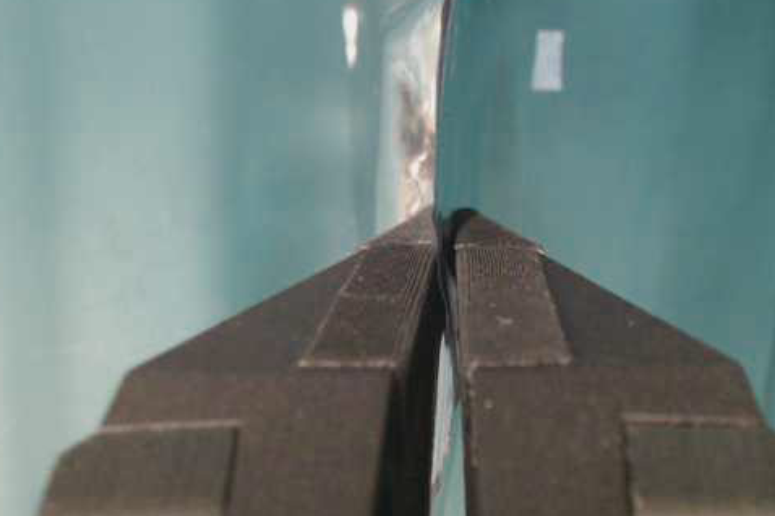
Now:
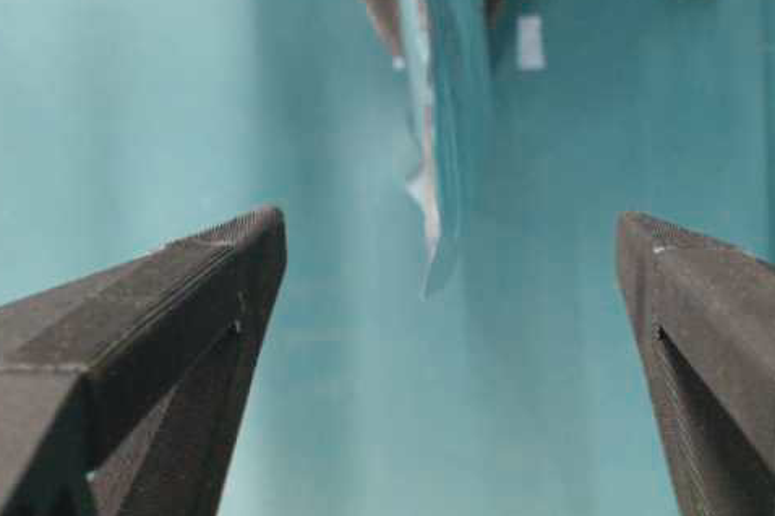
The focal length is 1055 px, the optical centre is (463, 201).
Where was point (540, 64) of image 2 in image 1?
[557, 83]
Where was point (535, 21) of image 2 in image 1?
[558, 37]
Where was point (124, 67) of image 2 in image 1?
[63, 63]
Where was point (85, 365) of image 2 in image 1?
on the gripper
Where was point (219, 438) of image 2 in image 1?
on the gripper
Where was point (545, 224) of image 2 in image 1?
hidden
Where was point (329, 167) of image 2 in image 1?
[305, 189]
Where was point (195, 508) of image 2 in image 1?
on the gripper
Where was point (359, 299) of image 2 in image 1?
hidden
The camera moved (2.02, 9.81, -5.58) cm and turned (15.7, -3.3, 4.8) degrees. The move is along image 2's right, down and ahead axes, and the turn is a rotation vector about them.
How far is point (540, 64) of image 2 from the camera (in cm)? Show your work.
In image 1: (557, 83)
Lens distortion: small
Without the rotation = (557, 83) rotated by (-15.7, 3.3, -4.8) degrees = (622, 364)
Parallax in y = 364 - 64 = 300 px
Pixels from centre = 364 - 201 = 163 px
Depth = (focal length * move down - pixels from centre * move ahead) / parallax = (1055 * 9.81 - 163 * (-5.58)) / 300 = (10349.55 - (-909.54)) / 300 = 11259.09 / 300 = 37.5 cm
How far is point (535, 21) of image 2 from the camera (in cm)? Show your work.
In image 1: (558, 37)
Lens distortion: small
Without the rotation = (558, 37) rotated by (-15.7, 3.3, -4.8) degrees = (617, 318)
Parallax in y = 318 - 21 = 297 px
Pixels from centre = 318 - 201 = 117 px
Depth = (focal length * move down - pixels from centre * move ahead) / parallax = (1055 * 9.81 - 117 * (-5.58)) / 297 = (10349.55 - (-652.86)) / 297 = 11002.41 / 297 = 37.0 cm
